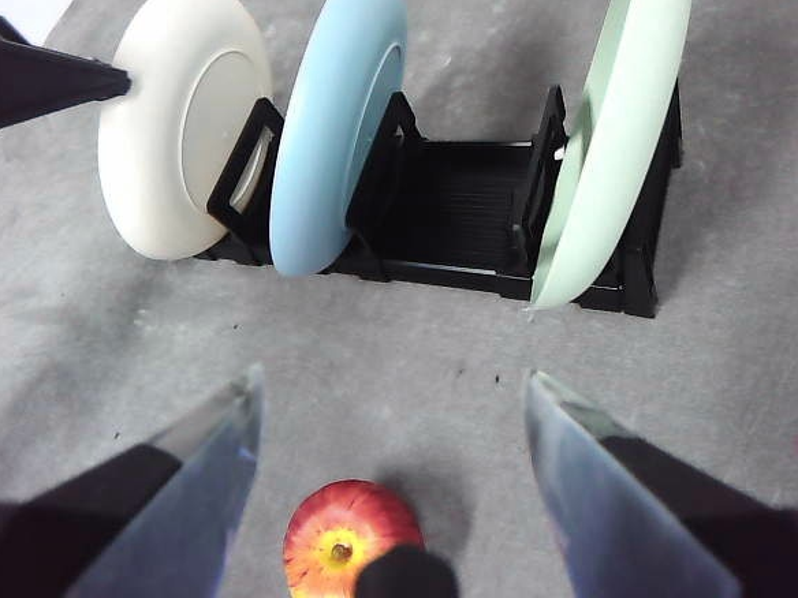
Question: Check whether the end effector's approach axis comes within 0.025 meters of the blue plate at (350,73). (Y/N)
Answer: N.

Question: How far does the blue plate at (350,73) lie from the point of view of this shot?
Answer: Somewhere near 0.31 meters.

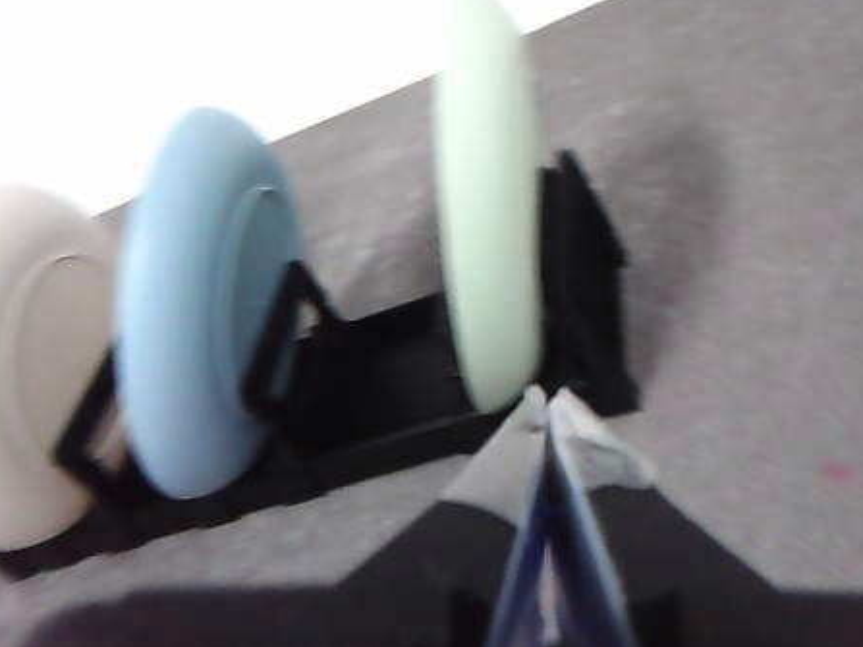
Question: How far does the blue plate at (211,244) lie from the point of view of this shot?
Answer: Somewhere near 0.38 meters.

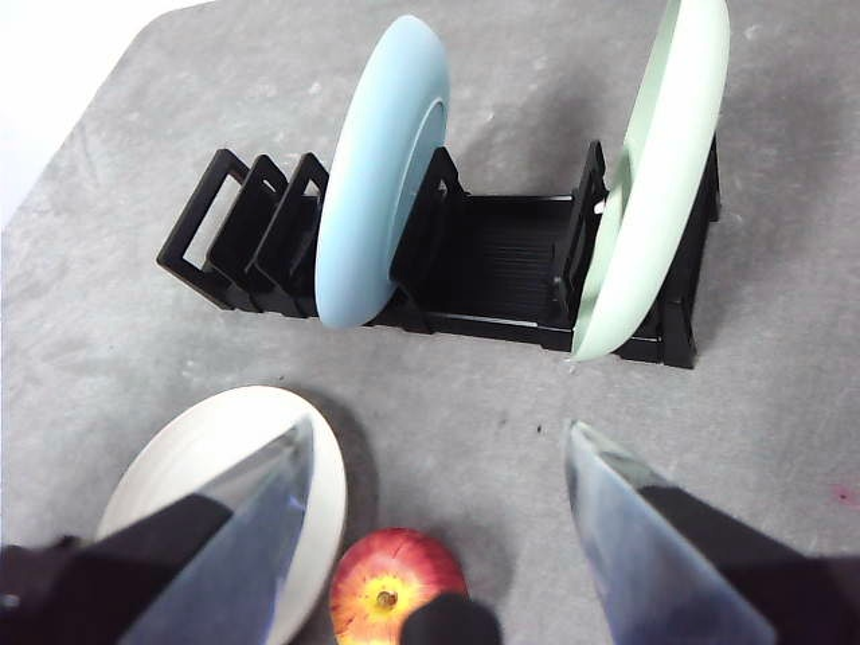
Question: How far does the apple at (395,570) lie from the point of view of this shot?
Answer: Somewhere near 0.31 meters.

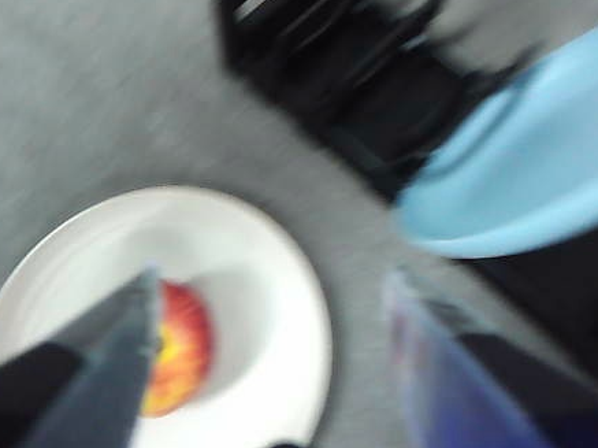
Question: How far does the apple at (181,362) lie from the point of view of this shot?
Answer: Somewhere near 0.33 meters.

